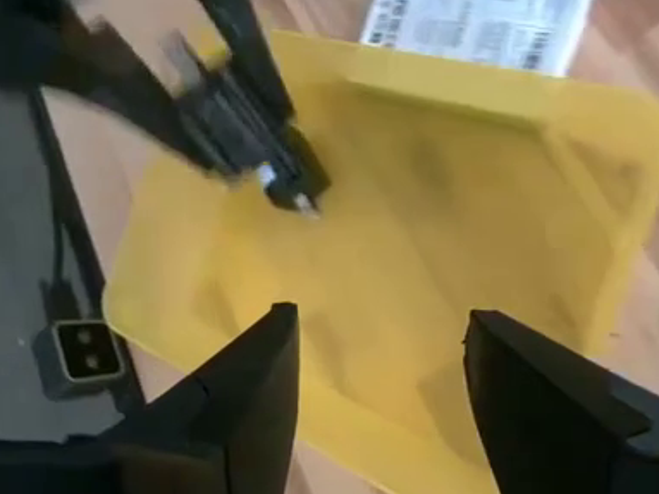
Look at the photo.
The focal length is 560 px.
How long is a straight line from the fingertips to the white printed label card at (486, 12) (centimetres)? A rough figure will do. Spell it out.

twenty-four centimetres

